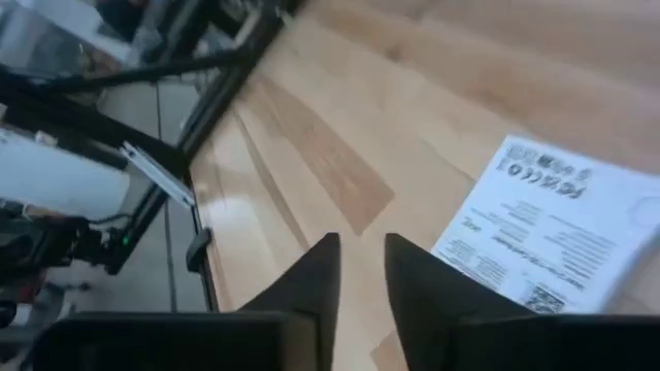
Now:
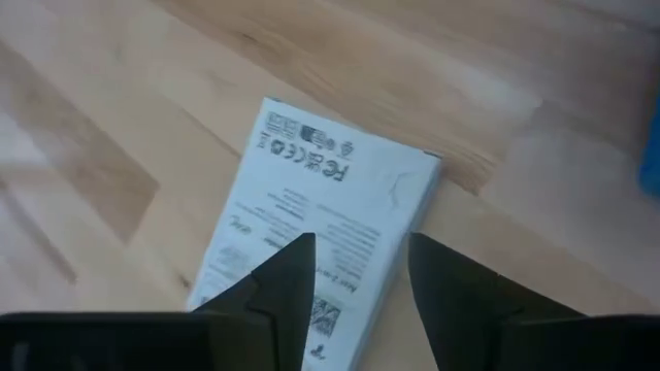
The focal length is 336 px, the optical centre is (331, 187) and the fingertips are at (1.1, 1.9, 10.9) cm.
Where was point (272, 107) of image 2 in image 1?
[515, 141]
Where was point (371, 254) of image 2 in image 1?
[603, 259]
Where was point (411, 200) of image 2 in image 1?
[654, 220]
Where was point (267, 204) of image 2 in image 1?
[500, 211]
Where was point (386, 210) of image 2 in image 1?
[624, 226]
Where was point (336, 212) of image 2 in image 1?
[568, 222]
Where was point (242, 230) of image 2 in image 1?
[473, 228]
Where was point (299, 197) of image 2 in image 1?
[532, 208]
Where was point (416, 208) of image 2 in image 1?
[658, 228]
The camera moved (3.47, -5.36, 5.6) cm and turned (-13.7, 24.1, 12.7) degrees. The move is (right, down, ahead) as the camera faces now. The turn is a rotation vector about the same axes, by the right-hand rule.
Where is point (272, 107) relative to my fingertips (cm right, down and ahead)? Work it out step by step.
In image 1: (515, 141)
Lens distortion: small
Without the rotation = (515, 141) rotated by (13.7, -24.1, -12.7) degrees = (343, 42)
Parallax in x = 343 − 272 = 71 px
Pixels from centre = 343 − 331 = 12 px
Depth = (focal length × move right − pixels from centre × move ahead) / parallax = (336 × 3.47 − 12 × 5.6) / 71 = (1165.92 − 67.2) / 71 = 1098.72 / 71 = 15.5 cm
Right of the camera = (x − centre x) × depth / focal length = (272 − 331) × 15.5 / 336 = -2.7 cm
Down from the camera = (y − centre y) × depth / focal length = (107 − 187) × 15.5 / 336 = -3.7 cm
Offset = (right, down, depth) − fingertips = (-2.7, -3.7, 15.5) − (1.1, 1.9, 10.9) = (-3.8, -5.6, 4.6) cm
If I closed now, would that point be between the fingertips? no
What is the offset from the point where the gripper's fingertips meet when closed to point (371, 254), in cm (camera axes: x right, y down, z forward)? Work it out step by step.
In image 1: (603, 259)
Lens distortion: small
Without the rotation = (603, 259) rotated by (13.7, -24.1, -12.7) degrees = (419, 136)
Parallax in y = 136 − 254 = -118 px
Pixels from centre = 136 − 187 = -51 px
Depth = (focal length × move down − pixels from centre × move ahead) / parallax = (336 × (-5.36) − (-51) × 5.6) / (-118) = (-1800.96 − (-285.6)) / (-118) = -1515.36 / (-118) = 12.8 cm
Right of the camera = (x − centre x) × depth / focal length = (371 − 331) × 12.8 / 336 = 1.5 cm
Down from the camera = (y − centre y) × depth / focal length = (254 − 187) × 12.8 / 336 = 2.6 cm
Offset = (right, down, depth) − fingertips = (1.5, 2.6, 12.8) − (1.1, 1.9, 10.9) = (0.4, 0.7, 1.9) cm
If I closed now, would that point be between the fingertips? no
